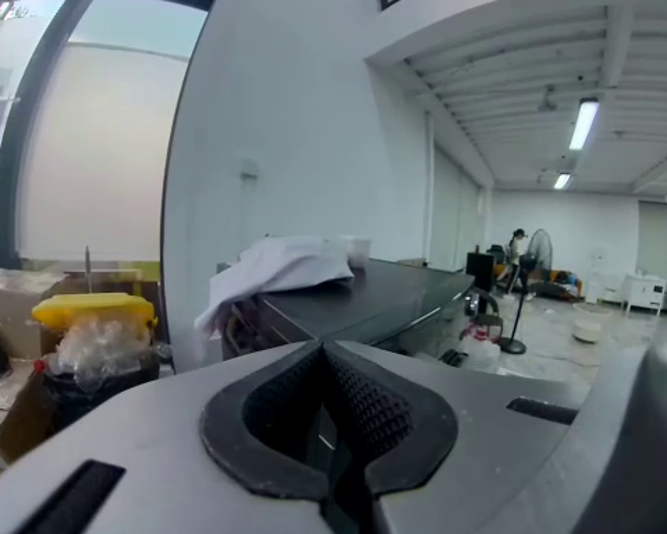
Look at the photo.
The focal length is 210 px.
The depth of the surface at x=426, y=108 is 1.9 m.
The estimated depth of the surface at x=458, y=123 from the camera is 2.4 m.
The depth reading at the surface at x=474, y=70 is 1.3 m.
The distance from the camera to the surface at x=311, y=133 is 1.1 m.
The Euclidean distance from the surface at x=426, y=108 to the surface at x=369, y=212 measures 1.7 m.
